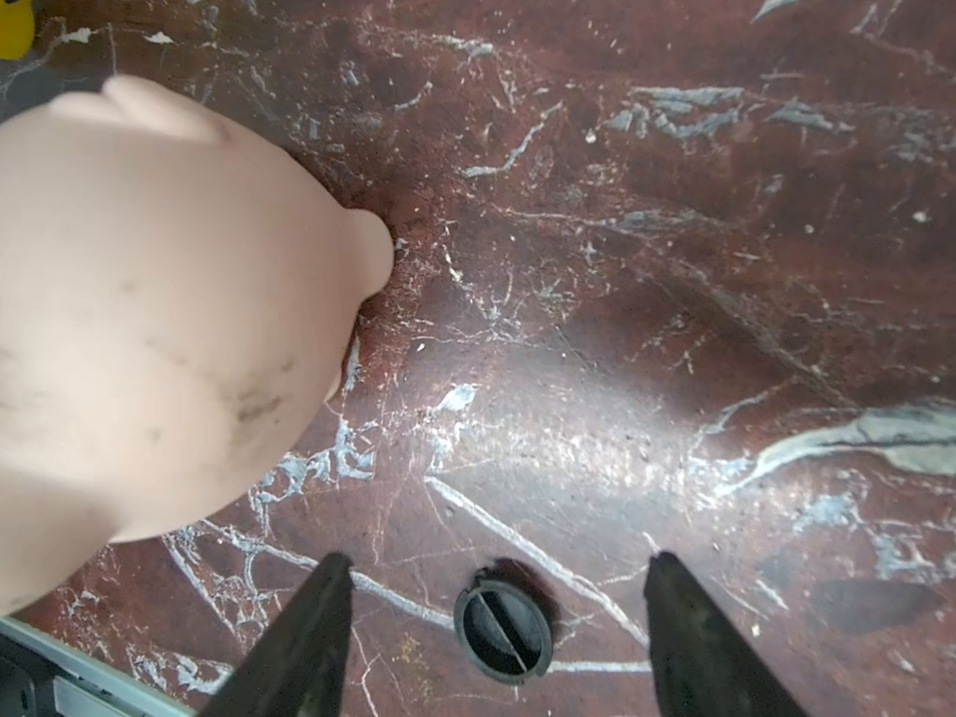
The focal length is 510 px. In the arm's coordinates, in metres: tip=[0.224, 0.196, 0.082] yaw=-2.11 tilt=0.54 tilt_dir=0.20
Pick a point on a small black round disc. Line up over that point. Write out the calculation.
Small black round disc: pixel (505, 634)
Going straight down, the gripper lands at: (584, 441)
Error right in the image ≈ -0.025 m
Error up in the image ≈ -0.067 m
Image right, in the arm's axes = (cos(yaw), sin(yaw)) = (cos(-2.11), sin(-2.11)) = (-0.513, -0.858)
Image up, in the arm's axes = (-sin(yaw), cos(yaw)) = (0.858, -0.513)
Move = error right · image right + error up · image up = -0.025 · (-0.513, -0.858) + (-0.067) · (0.858, -0.513) = (-0.045, 0.056) m
New position = tip + move = (0.224, 0.196) + (-0.045, 0.056) = (0.179, 0.252) m
Length of the move = √((-0.045)² + 0.056²) = 0.072 m
Lined up before moving (within 0.02 m)? 0.072 ≥ 0.02, so no
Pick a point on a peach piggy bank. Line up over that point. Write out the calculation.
Peach piggy bank: pixel (109, 340)
Going straight down, the gripper lands at: (584, 441)
Error right in the image ≈ -0.081 m
Error up in the image ≈ 0.039 m
Image right, in the arm's axes = (cos(yaw), sin(yaw)) = (cos(-2.11), sin(-2.11)) = (-0.513, -0.858)
Image up, in the arm's axes = (-sin(yaw), cos(yaw)) = (0.858, -0.513)
Move = error right · image right + error up · image up = -0.081 · (-0.513, -0.858) + 0.039 · (0.858, -0.513) = (0.075, 0.049) m
New position = tip + move = (0.224, 0.196) + (0.075, 0.049) = (0.299, 0.245) m
Length of the move = √(0.075² + 0.049²) = 0.090 m
Lined up before moving (within 0.02 m)? 0.090 ≥ 0.02, so no
